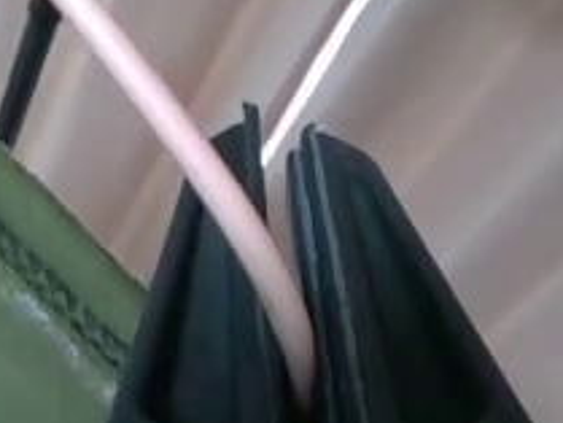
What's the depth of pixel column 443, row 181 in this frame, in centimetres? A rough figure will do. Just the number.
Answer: 75
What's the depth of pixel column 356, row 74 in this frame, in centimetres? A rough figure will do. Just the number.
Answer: 74
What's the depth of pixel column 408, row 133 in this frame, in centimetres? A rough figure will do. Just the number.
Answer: 74
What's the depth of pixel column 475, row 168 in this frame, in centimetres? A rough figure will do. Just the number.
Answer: 73
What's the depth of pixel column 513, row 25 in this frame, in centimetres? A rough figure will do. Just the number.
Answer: 65
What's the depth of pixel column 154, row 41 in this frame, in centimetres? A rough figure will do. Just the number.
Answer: 82
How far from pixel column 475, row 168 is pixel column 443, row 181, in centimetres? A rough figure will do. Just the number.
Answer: 3
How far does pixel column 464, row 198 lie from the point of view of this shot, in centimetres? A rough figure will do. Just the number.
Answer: 75
